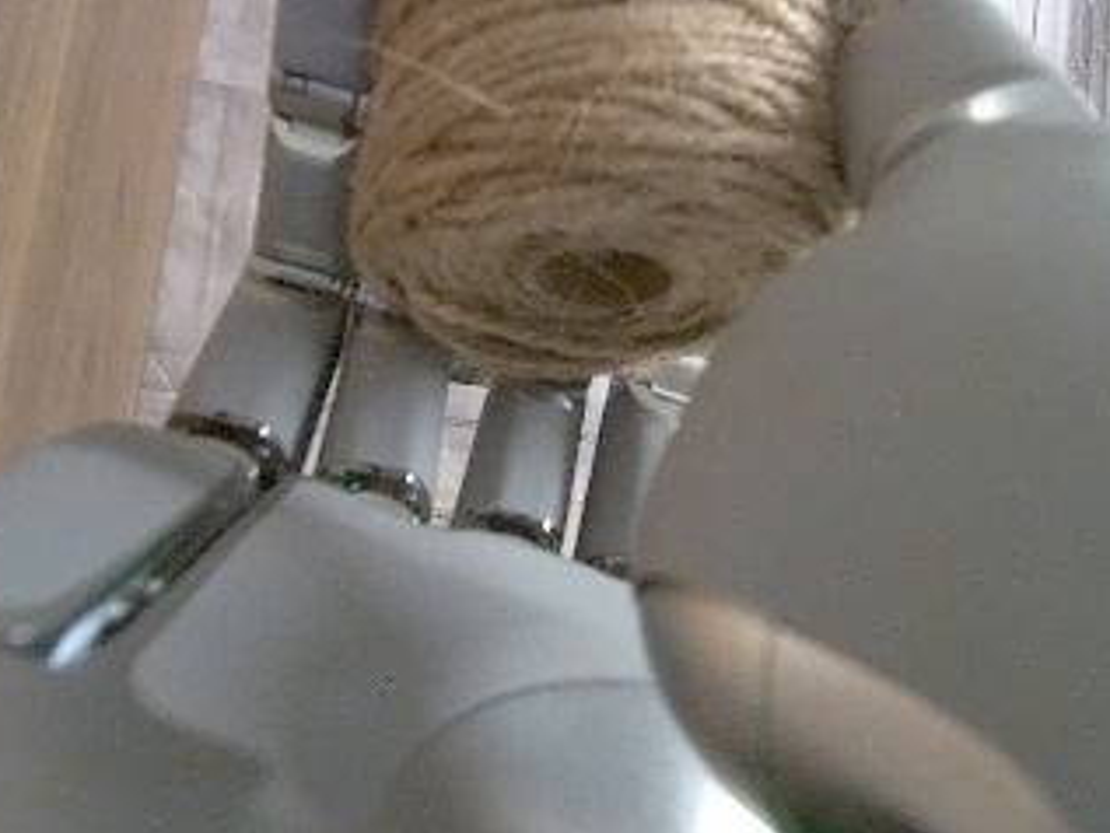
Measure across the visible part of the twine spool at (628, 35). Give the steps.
Real size: about 5.8 cm
Endpoints: (372, 35), (838, 35)
Apparent size = 838 - 372 = 466 px
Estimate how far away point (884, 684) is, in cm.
4.8
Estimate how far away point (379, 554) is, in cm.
7.5
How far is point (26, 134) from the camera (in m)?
0.30
